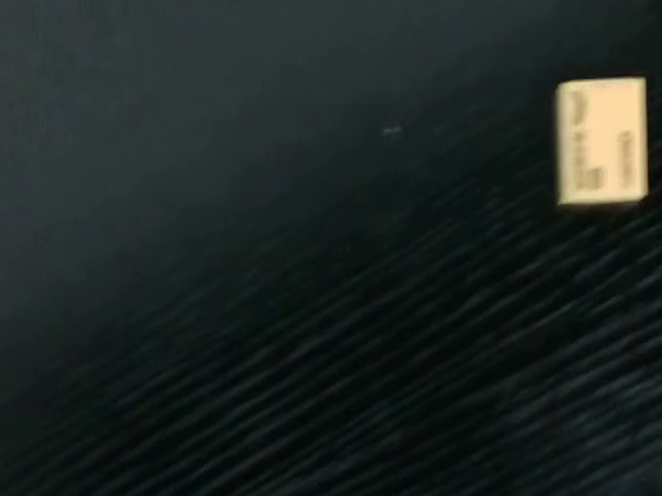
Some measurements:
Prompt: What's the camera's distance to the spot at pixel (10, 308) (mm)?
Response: It's roughly 313 millimeters from the lens.

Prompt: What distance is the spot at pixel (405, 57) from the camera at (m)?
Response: It's roughly 0.295 meters from the lens.

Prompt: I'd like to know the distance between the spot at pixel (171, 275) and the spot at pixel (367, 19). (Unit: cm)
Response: It comes to 10.0 centimeters.

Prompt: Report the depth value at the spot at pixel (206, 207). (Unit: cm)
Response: 30.3 centimeters, roughly.

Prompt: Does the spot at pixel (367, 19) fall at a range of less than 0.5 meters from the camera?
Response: yes

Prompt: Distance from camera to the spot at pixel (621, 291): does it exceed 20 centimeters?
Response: yes

